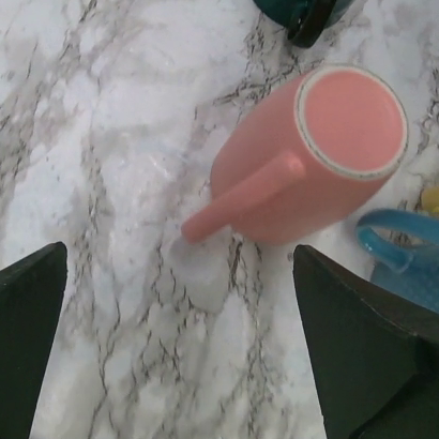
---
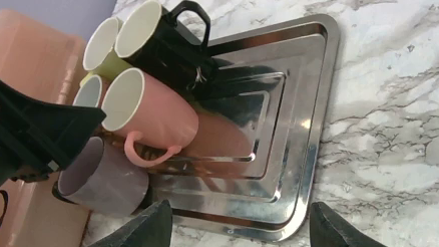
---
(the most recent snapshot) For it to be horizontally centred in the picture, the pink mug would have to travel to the right.
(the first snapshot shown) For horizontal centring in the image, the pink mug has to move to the left.
